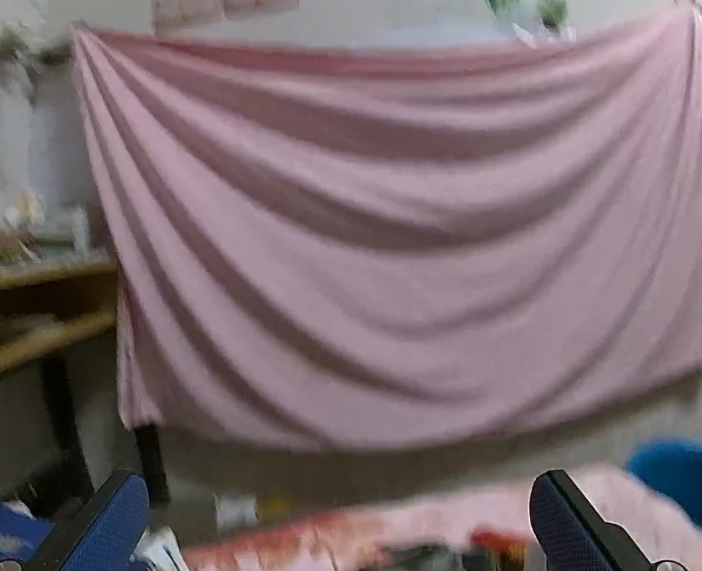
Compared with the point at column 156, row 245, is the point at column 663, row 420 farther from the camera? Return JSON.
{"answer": true}

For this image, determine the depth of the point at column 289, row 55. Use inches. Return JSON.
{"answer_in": 39.1}

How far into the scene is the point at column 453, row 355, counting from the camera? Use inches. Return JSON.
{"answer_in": 40.8}

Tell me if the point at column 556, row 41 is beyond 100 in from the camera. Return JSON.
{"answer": false}

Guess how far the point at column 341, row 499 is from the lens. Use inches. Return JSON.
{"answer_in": 45.7}

